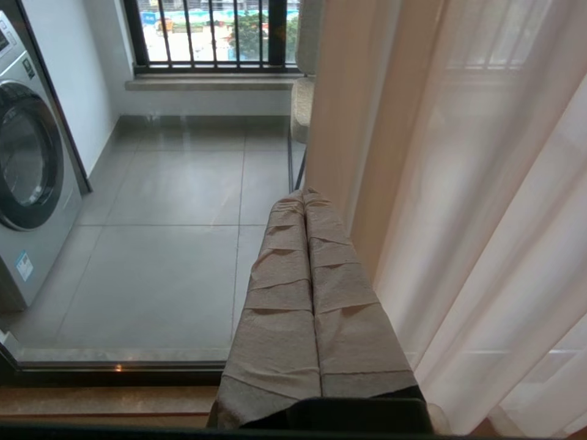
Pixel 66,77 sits 1.4 meters from the camera.
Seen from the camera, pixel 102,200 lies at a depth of 1.6 meters.
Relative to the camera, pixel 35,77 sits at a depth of 1.2 meters.
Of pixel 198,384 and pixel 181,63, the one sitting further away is pixel 181,63.
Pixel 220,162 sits 1.8 meters from the camera.
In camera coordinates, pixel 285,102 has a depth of 1.9 meters.
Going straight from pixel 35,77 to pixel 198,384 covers 1.1 meters.
